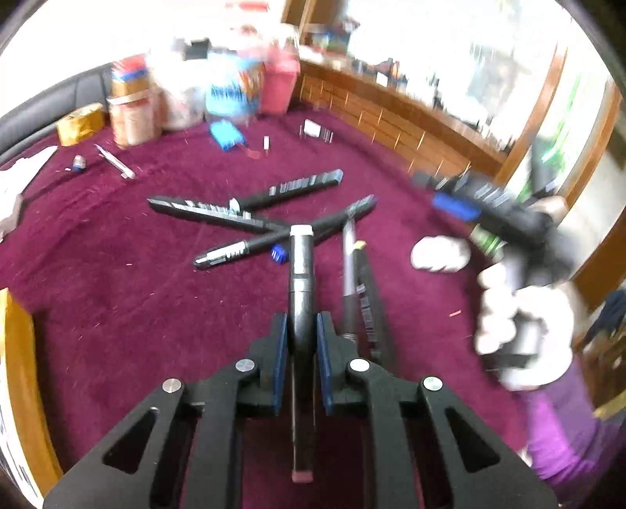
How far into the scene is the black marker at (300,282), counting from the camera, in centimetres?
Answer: approximately 12.3 cm
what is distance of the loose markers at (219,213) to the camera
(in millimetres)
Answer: approximately 214 mm
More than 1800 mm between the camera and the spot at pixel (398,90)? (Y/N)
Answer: N
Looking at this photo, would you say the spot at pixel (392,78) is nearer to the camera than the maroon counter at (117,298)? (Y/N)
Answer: N
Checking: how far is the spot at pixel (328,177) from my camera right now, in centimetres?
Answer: approximately 29.2 cm
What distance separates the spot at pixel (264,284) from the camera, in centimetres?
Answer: approximately 19.2 cm
